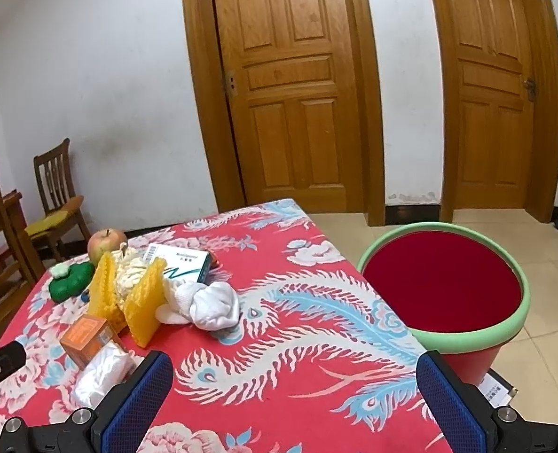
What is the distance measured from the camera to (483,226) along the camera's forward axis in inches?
57.77

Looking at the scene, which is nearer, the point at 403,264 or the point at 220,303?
the point at 220,303

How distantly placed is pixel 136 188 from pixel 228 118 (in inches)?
29.00

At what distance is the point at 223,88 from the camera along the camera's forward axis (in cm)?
167.2

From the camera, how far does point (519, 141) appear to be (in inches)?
57.02

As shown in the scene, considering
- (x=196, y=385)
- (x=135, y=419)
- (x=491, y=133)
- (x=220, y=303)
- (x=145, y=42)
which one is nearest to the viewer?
(x=135, y=419)

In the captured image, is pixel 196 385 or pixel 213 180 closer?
pixel 196 385

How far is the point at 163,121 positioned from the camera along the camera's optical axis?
5.061 ft

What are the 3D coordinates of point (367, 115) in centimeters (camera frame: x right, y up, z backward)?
(44.6, 59.3, -139.5)

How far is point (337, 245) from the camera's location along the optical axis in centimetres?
151.1

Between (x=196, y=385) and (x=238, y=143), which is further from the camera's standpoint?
(x=238, y=143)

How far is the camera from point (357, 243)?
4.889 feet

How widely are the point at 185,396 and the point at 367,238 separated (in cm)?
145.1

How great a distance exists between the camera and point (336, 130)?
1.67 meters

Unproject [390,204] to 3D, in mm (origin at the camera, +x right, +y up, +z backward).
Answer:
(633, 141, -1584)

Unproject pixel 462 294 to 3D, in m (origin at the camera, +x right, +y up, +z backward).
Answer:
(0.313, -0.108, -0.416)

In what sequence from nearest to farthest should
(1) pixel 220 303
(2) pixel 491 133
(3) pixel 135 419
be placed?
1. (3) pixel 135 419
2. (1) pixel 220 303
3. (2) pixel 491 133

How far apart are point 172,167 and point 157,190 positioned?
188mm

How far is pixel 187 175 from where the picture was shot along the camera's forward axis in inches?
65.98

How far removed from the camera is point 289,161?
1823mm

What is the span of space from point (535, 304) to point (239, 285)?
123.8 centimetres

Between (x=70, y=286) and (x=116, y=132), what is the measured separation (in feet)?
5.18

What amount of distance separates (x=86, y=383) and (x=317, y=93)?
1735mm
